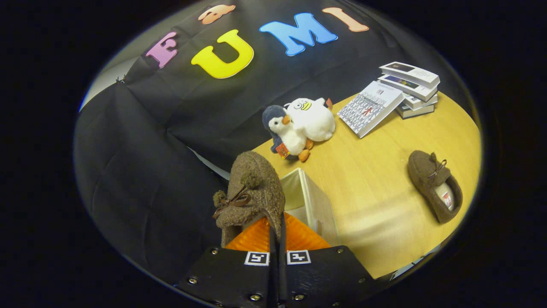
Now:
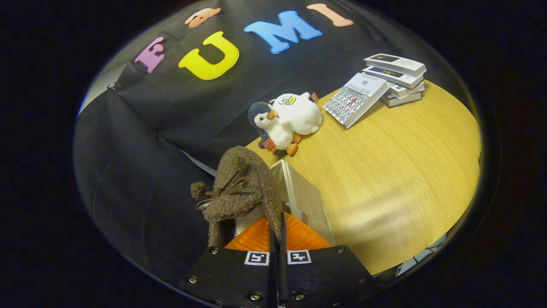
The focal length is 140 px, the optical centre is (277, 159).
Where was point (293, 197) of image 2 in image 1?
[309, 206]
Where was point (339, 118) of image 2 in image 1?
[353, 127]
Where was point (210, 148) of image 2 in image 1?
[219, 148]
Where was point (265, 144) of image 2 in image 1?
[277, 149]
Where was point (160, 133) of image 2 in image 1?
[169, 129]
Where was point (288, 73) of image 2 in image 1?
[303, 77]
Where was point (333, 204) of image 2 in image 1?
[342, 213]
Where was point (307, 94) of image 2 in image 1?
[321, 100]
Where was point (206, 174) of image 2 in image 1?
[213, 173]
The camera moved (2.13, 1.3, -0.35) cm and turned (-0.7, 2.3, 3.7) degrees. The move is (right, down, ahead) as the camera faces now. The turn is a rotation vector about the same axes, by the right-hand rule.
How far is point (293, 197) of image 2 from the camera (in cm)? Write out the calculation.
Match in image 1: (309, 206)
Lens distortion: too large to triangulate
Estimated depth ≈ 19.3 cm
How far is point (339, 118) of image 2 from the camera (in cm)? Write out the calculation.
Match in image 1: (353, 127)
Lens distortion: too large to triangulate
Estimated depth ≈ 42.0 cm
